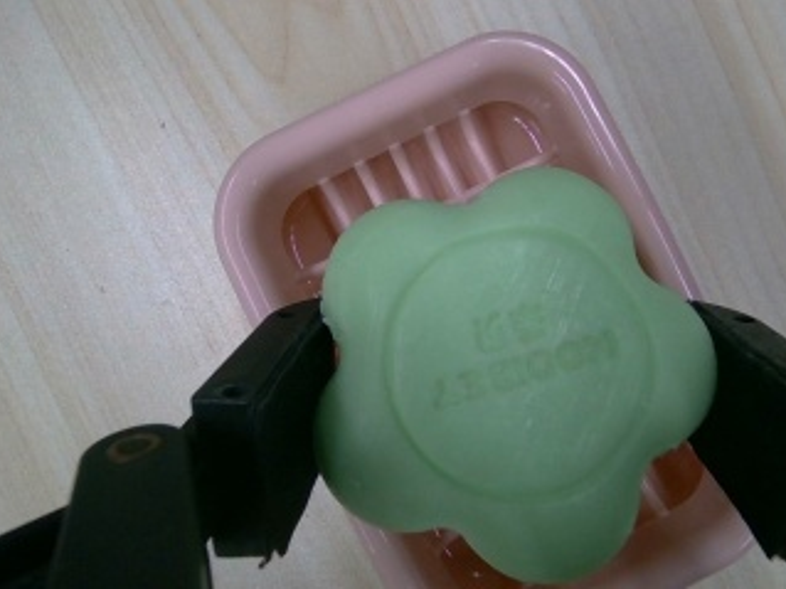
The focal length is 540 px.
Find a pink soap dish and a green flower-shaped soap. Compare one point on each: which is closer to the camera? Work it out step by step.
Pink soap dish: at (491, 112), depth: about 11.5 cm
Green flower-shaped soap: at (523, 380), depth: about 7.1 cm
Comparison: 7.1 < 11.5
Answer: green flower-shaped soap
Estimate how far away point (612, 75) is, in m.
0.143
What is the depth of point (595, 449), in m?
0.071
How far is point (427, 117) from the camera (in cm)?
11.1
